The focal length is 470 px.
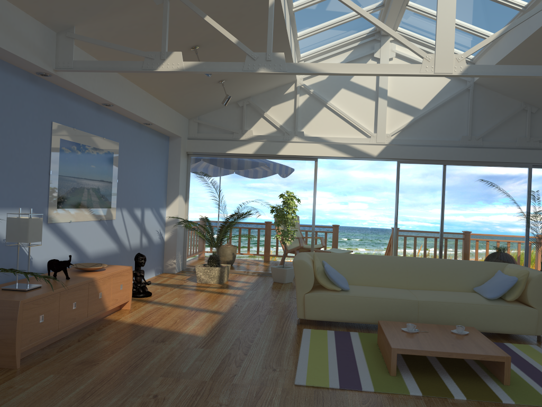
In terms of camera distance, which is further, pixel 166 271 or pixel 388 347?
pixel 166 271

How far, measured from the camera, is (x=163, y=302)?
5.39 metres

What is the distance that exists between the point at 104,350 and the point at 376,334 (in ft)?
7.83

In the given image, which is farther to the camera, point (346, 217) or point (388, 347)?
point (346, 217)

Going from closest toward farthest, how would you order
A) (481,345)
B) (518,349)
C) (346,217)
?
(481,345) < (518,349) < (346,217)

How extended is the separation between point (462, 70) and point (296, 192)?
438 centimetres

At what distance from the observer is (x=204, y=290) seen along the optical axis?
6.25m

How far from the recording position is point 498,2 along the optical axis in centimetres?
552

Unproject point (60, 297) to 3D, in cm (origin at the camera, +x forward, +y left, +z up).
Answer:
(362, 162, -72)

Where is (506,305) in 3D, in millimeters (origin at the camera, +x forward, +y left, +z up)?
(4388, -2199, -953)

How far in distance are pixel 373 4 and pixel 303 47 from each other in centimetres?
124

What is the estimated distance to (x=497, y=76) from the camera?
141 inches

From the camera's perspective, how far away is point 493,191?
7.40 metres

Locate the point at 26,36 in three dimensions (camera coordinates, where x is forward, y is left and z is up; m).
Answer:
(3.60, 1.88, 1.28)

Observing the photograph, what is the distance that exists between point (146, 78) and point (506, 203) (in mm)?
5678

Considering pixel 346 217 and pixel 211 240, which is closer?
pixel 211 240

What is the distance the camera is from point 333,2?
601cm

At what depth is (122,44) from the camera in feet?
15.0

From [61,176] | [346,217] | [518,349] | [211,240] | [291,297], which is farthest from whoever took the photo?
[346,217]

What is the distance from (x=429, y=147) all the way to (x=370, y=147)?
0.92 meters

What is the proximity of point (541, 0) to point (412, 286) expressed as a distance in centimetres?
344

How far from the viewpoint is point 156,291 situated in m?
6.00

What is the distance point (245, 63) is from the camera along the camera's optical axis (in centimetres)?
381
